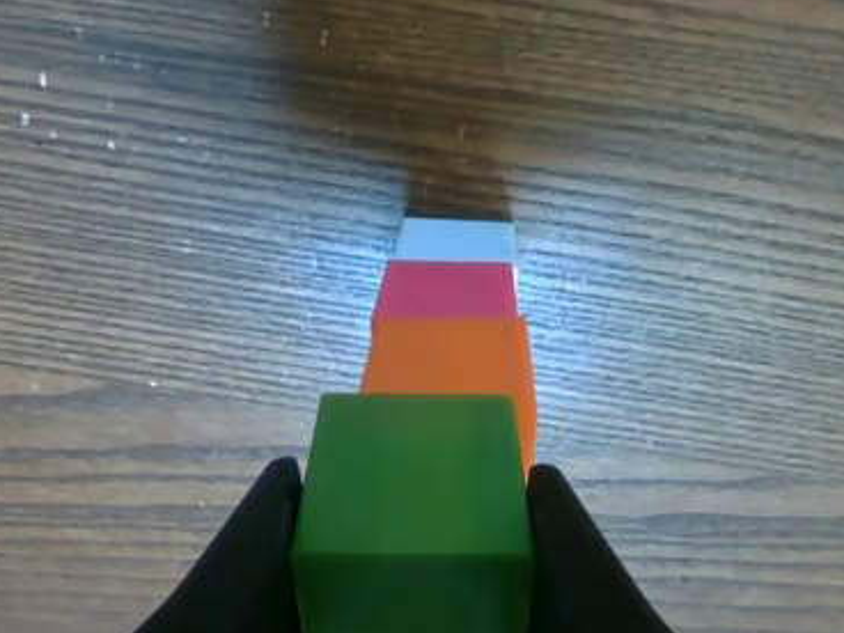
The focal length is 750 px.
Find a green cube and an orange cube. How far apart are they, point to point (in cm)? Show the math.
Green cube: pixel (413, 544), depth ~ 8.2 cm
Orange cube: pixel (439, 356), depth ~ 12.9 cm
Gap in the image plane ~ 1.6 cm
Depth gap = 12.9 - 8.2 = 4.7 cm
Straight-line distance = sqrt(gap in the image plane**2 + depth gap**2) = sqrt(1.6**2 + 4.7**2) = 5.0 cm
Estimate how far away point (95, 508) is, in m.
0.222
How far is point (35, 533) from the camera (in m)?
0.227
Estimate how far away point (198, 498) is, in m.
0.218
